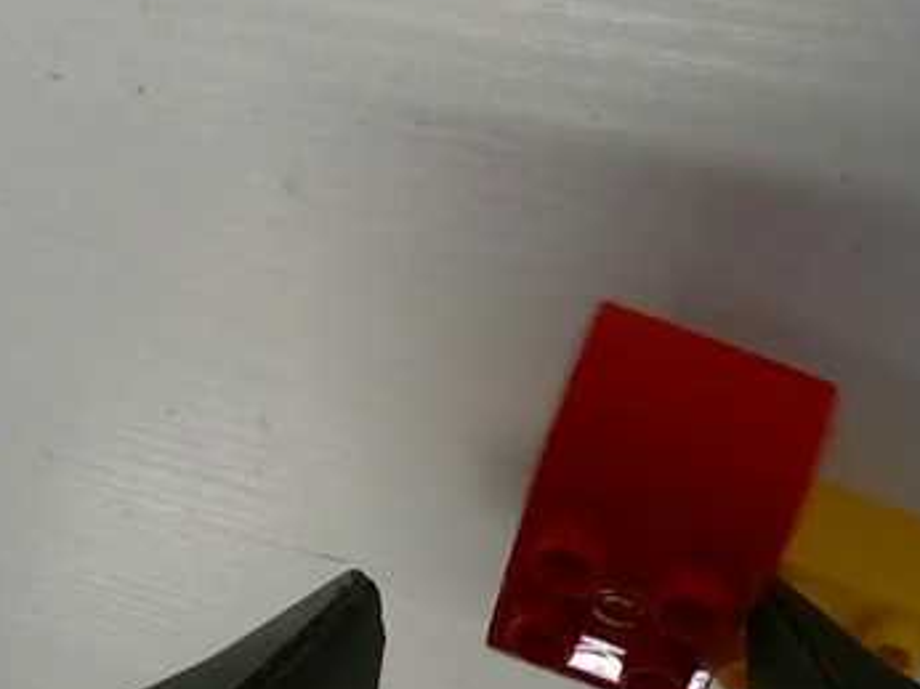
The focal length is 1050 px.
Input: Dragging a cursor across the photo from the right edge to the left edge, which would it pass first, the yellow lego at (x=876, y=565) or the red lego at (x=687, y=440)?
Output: the yellow lego
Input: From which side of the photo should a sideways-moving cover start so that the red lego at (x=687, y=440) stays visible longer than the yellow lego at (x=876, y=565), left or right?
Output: right
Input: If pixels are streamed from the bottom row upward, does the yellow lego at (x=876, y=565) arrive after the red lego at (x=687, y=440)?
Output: no
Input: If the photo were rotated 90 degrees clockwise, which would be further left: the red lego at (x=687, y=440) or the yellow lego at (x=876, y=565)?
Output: the yellow lego
